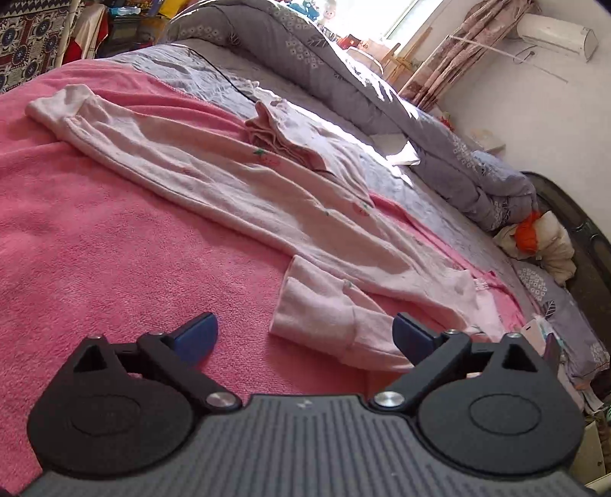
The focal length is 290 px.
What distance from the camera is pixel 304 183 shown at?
1.041 ft

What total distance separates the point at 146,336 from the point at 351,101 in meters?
0.952

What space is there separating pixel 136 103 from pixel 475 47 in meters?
2.589

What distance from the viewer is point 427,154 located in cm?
97.8

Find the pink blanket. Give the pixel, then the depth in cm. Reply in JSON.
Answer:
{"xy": [95, 237], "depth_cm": 13.4}

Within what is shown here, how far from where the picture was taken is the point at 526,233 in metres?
1.086

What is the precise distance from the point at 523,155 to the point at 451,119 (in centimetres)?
81.1

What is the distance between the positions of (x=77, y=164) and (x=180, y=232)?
100 millimetres

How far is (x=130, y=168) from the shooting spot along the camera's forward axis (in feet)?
0.574

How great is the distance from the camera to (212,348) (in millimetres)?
134

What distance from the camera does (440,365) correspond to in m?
0.074

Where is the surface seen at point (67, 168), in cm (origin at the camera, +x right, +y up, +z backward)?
(-16.9, 5.6, -14.3)

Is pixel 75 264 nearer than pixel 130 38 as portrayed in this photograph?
Yes

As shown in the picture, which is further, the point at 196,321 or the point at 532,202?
the point at 532,202

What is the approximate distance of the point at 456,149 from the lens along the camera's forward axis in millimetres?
1003

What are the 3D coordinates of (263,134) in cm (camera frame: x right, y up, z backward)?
(-5.4, 14.2, -33.6)

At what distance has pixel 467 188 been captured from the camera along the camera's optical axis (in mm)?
1021

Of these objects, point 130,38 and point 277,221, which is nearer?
point 277,221
